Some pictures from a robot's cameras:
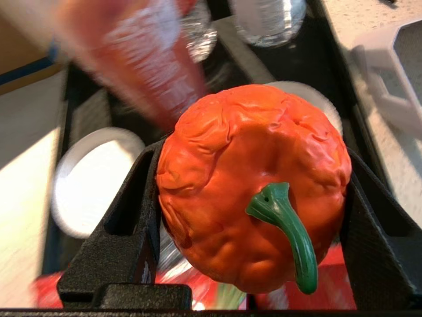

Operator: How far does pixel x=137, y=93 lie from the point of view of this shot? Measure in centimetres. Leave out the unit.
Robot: 21.1
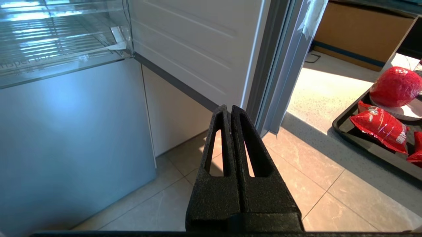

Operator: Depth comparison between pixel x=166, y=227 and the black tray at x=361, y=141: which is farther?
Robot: pixel x=166, y=227
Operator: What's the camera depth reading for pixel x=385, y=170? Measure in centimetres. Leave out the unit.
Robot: 33.5
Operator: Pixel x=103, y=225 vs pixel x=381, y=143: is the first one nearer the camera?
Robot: Nope
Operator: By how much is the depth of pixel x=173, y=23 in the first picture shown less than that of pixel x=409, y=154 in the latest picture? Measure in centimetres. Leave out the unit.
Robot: 15.2
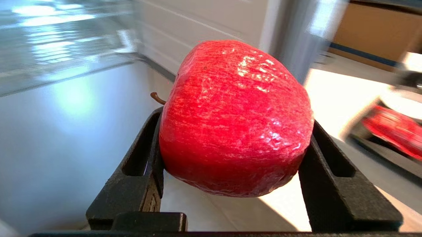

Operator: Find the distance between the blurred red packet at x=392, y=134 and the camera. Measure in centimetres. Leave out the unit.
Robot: 37.2
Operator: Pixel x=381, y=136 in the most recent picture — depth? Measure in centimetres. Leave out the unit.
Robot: 36.9
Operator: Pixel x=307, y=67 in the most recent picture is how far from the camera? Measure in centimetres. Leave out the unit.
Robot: 38.2
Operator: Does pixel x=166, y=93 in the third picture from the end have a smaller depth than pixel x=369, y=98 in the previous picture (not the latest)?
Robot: Yep
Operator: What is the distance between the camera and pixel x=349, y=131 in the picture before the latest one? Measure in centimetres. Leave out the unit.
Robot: 38.0
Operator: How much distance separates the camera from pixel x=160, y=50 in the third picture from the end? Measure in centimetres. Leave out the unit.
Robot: 18.6
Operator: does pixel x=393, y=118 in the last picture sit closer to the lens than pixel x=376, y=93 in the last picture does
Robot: Yep
